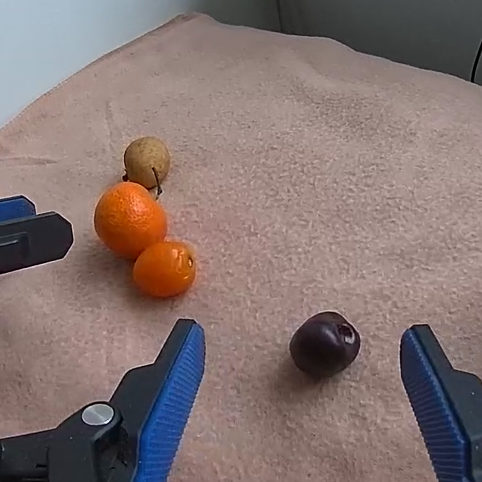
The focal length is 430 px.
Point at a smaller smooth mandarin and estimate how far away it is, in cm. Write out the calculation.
Location: (164, 268)
Edges: (164, 241), (164, 298)
Apparent span = 298 - 241 = 57 px
Real span ≈ 2.5 cm
Distance = focal length · real span / apparent span = 430 · 2.5 / 57 = 18.9 cm
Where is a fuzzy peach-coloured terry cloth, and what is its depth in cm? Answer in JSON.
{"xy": [366, 172], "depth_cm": 21.6}
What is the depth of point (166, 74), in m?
0.316
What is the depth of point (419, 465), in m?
0.125
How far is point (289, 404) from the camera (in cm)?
14.7
